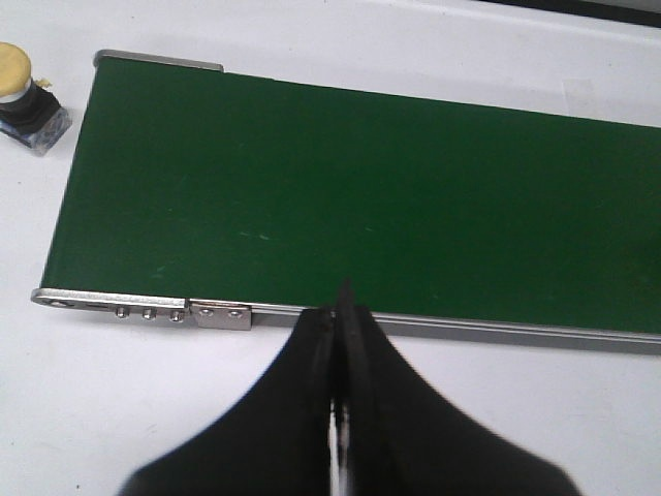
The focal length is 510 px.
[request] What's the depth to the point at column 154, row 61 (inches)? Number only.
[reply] 13
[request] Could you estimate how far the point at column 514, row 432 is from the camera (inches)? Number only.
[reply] 14
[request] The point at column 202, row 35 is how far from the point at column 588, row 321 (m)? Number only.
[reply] 0.35
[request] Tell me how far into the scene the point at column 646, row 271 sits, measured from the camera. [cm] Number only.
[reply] 32
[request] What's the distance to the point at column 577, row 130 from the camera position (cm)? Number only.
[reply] 35
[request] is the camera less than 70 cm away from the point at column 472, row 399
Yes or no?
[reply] yes
